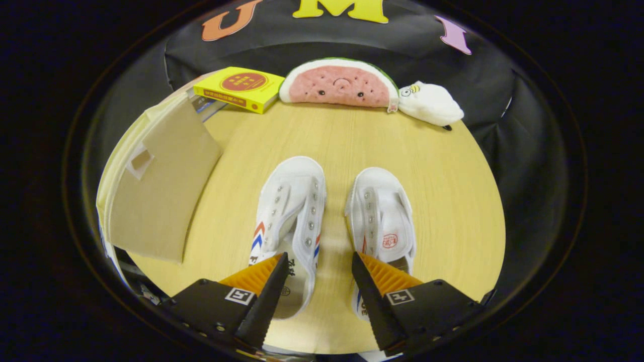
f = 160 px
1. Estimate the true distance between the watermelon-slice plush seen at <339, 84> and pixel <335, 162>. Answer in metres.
0.221 m
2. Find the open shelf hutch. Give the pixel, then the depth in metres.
No open shelf hutch visible
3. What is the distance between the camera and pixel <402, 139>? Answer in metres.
0.320 m
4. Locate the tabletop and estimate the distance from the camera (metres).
<443, 201>, 0.240 m
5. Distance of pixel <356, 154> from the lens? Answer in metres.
0.293 m
